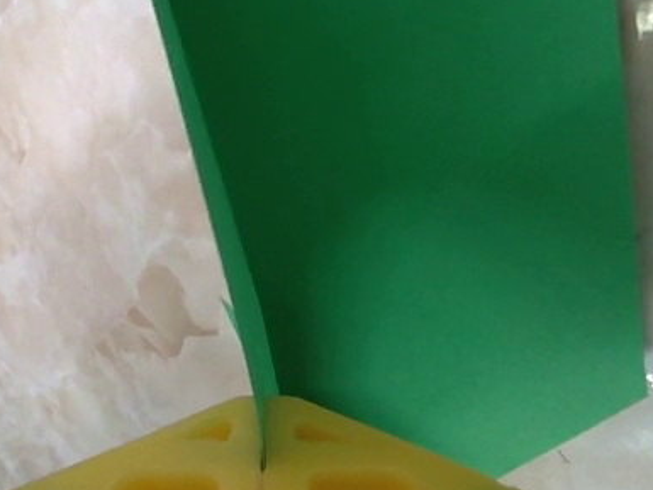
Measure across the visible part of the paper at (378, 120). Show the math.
Real size ≈ 7.3 cm
Edges: (211, 136), (624, 98)
Size in the image = √((624 − 211)² + (136 − 98)²) = 415 px
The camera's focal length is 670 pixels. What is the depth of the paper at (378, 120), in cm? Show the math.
Depth = focal length × real size / size in the image = 670 × 7.3 / 415 = 11.8 cm
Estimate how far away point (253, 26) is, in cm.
12.1
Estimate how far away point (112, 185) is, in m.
0.195
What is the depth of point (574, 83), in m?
0.093
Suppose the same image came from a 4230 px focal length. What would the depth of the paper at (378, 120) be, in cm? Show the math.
Depth = focal length × real size / size in the image = 4230 × 7.3 / 415 = 74.4 cm
